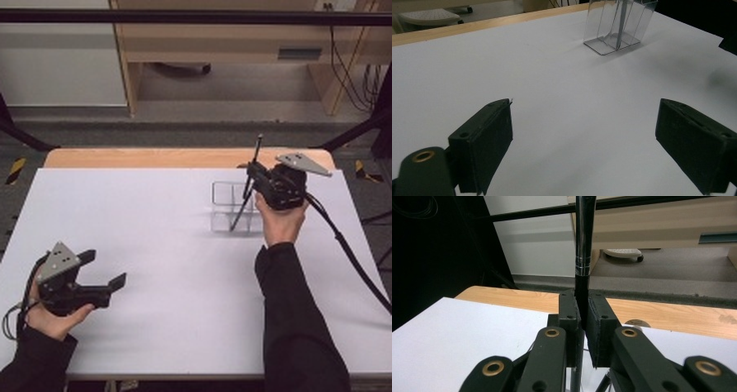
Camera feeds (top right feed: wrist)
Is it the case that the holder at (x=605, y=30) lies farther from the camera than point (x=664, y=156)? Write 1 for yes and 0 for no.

1

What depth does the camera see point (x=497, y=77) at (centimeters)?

26.4 centimeters.

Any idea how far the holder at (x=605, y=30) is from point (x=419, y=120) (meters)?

0.295 meters.

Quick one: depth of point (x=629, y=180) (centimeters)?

17.4 centimeters.

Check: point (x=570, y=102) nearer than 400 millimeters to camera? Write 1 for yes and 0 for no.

1

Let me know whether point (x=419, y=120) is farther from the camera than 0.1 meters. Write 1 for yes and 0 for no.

1

